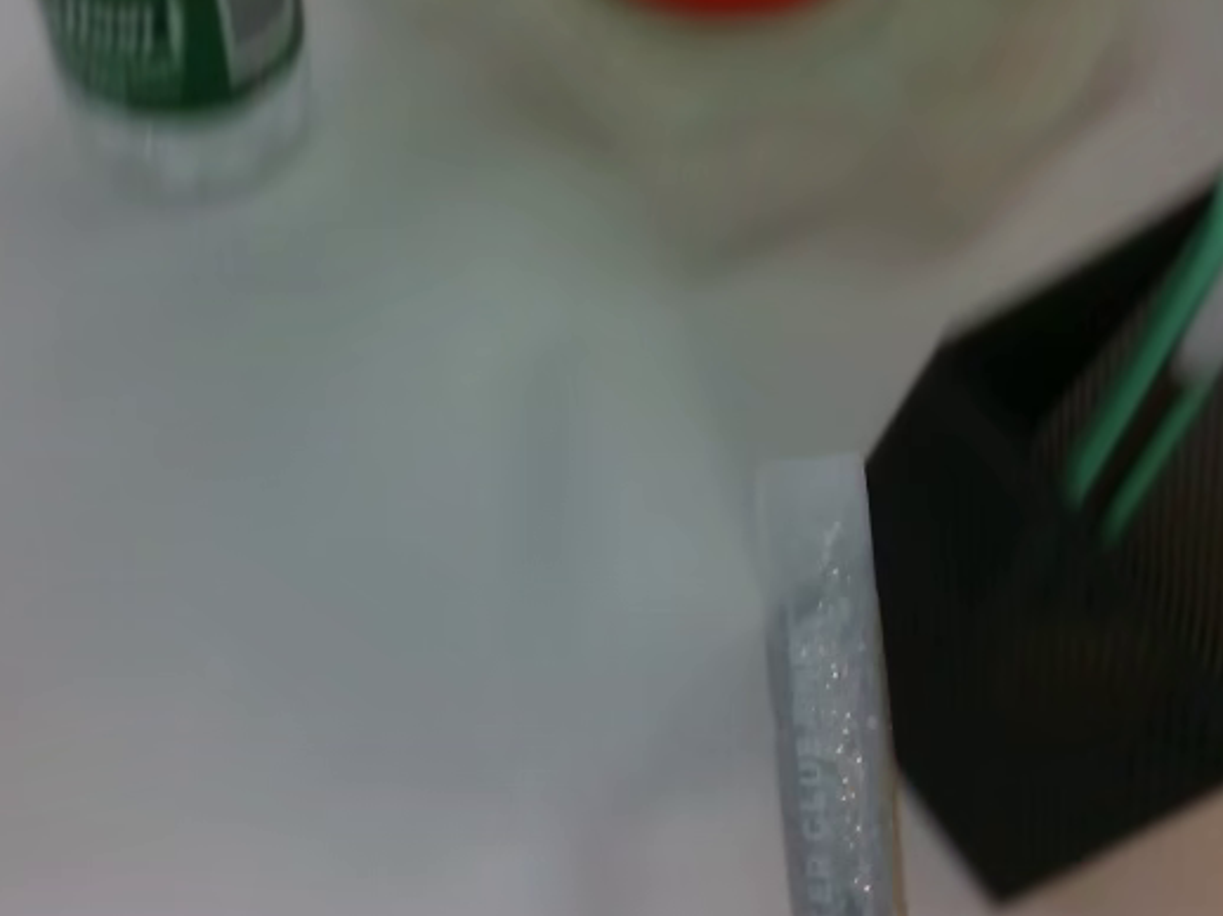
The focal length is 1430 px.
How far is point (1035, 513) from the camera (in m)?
0.210
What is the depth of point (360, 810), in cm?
28.5
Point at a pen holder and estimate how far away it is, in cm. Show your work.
Position in the image: (1056, 659)
Endpoints: (1035, 296), (1093, 853)
Size in pixels = sqrt((1093 - 1035)^2 + (853 - 296)^2) = 560 px
Physical size: about 9.6 cm
Distance from the camera = focal length * physical size / size in pixels = 1430 * 9.6 / 560 = 24.5 cm
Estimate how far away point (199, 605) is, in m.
0.304
